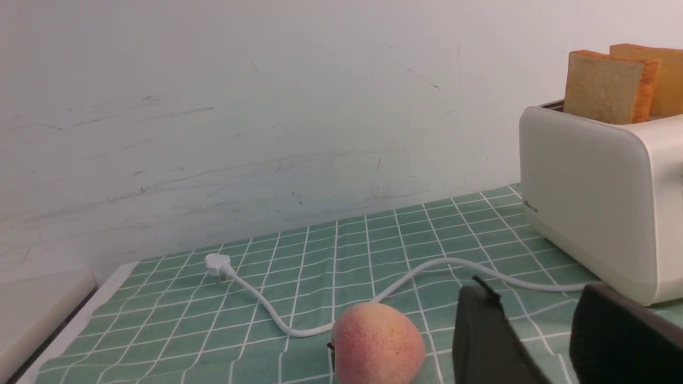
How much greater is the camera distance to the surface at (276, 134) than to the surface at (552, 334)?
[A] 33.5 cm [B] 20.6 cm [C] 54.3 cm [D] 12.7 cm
A
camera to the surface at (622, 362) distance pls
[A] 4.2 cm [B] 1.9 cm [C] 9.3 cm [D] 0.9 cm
C
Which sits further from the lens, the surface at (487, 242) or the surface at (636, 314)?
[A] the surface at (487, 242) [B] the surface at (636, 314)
A
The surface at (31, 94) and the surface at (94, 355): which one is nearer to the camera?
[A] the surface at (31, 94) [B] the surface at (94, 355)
B
